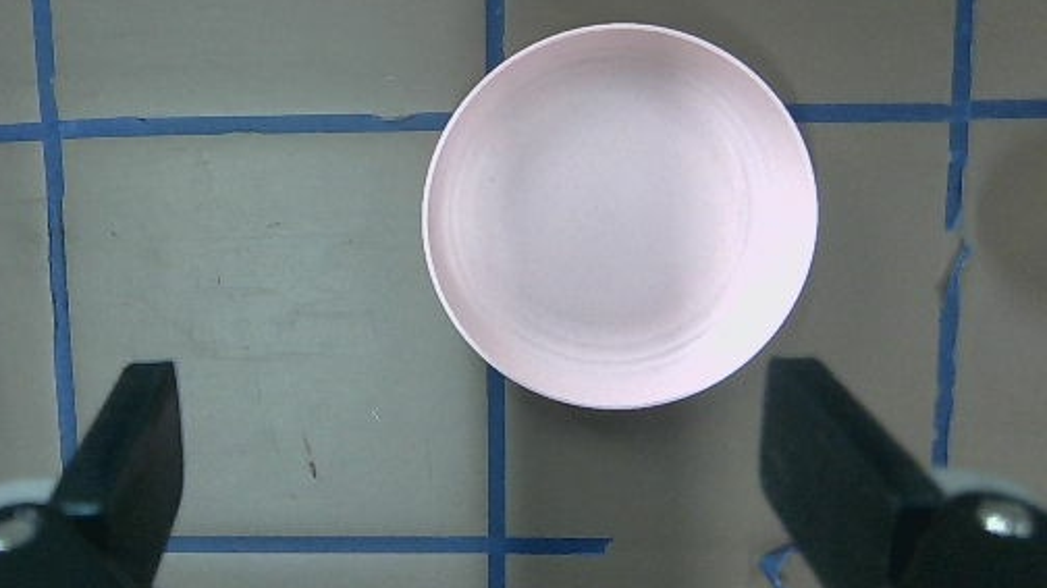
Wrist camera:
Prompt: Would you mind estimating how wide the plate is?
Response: 19.8 centimeters.

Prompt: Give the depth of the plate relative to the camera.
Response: 51.1 centimeters.

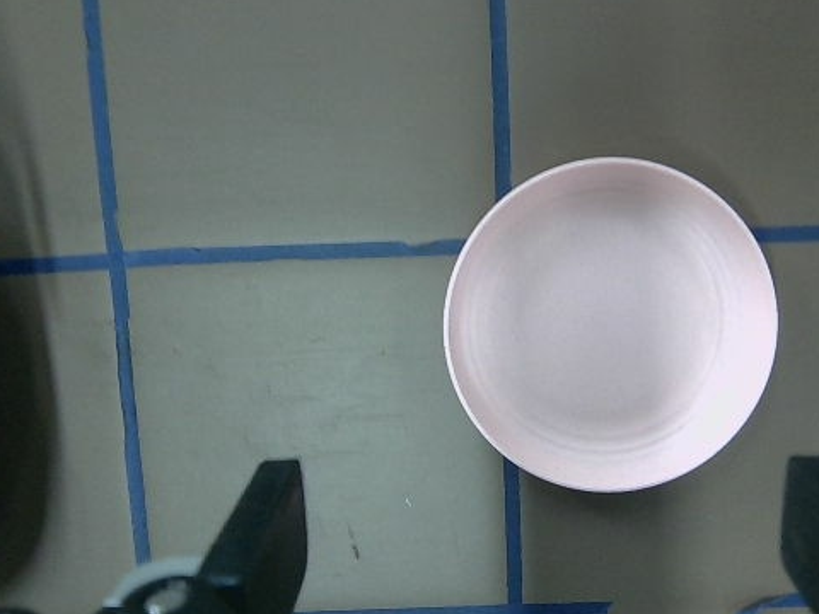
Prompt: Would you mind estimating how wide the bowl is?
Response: 19.7 centimeters.

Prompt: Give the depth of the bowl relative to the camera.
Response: 49.3 centimeters.

